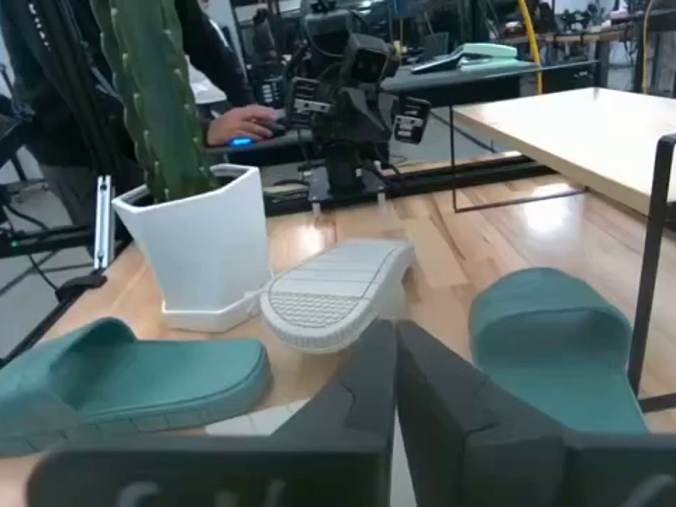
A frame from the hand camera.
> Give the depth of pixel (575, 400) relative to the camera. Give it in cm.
around 28.6 centimeters
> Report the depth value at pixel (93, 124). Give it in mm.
around 698 millimeters
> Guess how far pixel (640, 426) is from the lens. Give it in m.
around 0.258 meters
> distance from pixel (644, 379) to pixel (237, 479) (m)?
around 0.371 meters
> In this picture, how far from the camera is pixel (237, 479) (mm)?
around 36 millimeters
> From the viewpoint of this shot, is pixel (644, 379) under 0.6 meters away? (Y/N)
Y
